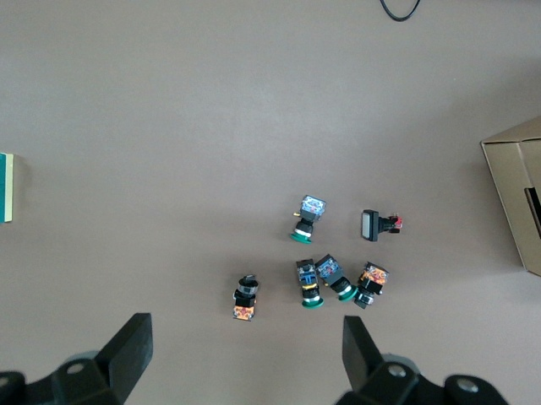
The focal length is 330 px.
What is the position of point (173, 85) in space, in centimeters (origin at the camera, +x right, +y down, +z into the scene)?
(-16.6, -19.9, 54.7)

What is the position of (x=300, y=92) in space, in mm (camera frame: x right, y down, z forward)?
(47, -186, 545)

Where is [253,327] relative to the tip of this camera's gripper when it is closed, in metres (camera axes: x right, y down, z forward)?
(-0.025, 0.168, 0.433)

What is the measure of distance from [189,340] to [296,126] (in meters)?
0.433

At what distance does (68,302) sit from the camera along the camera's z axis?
0.597 metres

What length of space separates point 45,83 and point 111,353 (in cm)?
60.2

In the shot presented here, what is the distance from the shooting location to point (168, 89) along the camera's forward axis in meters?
0.548

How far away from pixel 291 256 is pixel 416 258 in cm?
22.1

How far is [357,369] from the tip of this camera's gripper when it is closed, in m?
0.059

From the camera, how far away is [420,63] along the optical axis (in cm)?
53.5

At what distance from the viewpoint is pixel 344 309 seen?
1.933 feet

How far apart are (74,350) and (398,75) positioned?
763mm

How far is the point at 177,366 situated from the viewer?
609 mm

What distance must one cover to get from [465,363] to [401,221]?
0.297 metres

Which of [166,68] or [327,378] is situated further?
[327,378]

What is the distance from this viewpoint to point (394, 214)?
56.6 cm

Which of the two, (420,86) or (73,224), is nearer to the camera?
(420,86)

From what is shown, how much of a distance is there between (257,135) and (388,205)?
255mm

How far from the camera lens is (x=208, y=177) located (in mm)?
565

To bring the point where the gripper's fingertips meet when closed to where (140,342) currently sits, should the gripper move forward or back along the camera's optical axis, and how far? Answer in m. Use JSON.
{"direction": "back", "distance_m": 0.027}

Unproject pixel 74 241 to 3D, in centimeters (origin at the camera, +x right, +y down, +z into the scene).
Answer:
(-35.5, 6.8, 58.3)

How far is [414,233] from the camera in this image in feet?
1.869

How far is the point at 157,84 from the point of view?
547mm

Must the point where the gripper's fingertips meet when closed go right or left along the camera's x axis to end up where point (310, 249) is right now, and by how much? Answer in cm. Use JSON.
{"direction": "right", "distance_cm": 7.8}

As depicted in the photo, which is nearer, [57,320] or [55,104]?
[55,104]
